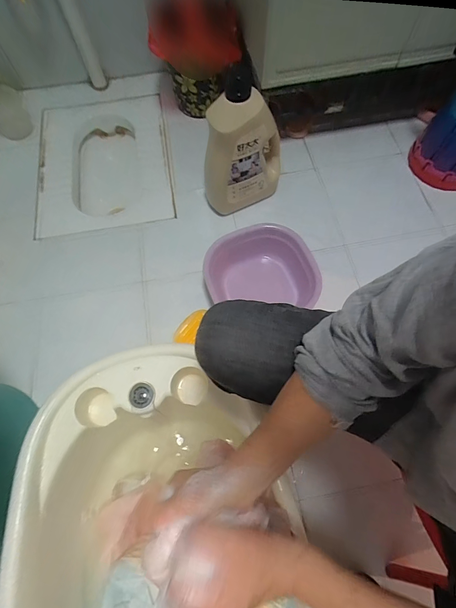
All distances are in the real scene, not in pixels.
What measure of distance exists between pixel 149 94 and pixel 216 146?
495mm

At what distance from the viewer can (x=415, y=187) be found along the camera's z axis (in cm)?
97.2

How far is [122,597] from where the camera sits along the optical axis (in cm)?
51.1

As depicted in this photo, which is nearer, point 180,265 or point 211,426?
point 211,426

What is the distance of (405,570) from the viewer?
1.966 feet

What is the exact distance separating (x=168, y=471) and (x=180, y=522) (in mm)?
421

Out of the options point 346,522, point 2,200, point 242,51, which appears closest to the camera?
point 346,522

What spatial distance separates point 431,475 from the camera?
31.5 cm

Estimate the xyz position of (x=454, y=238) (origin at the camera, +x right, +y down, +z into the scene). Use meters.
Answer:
(0.182, -0.053, 0.248)

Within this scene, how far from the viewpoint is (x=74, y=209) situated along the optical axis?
949mm

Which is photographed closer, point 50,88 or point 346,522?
point 346,522

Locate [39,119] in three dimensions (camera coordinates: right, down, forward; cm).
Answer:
(-64.5, -63.2, 105.7)

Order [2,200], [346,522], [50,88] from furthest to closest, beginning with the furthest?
[50,88]
[2,200]
[346,522]

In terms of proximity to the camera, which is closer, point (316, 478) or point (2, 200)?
point (316, 478)

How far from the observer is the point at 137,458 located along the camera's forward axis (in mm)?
669

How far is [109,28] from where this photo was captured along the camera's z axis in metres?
0.892

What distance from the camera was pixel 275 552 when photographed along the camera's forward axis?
26.6 centimetres

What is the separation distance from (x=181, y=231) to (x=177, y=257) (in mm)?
86

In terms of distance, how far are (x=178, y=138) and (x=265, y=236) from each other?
1.612 ft

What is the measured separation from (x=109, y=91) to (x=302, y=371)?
1242 mm

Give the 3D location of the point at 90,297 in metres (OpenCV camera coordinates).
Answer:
(-0.399, -0.018, 0.895)

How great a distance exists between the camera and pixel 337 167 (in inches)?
38.64

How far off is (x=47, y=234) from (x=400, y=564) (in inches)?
47.03
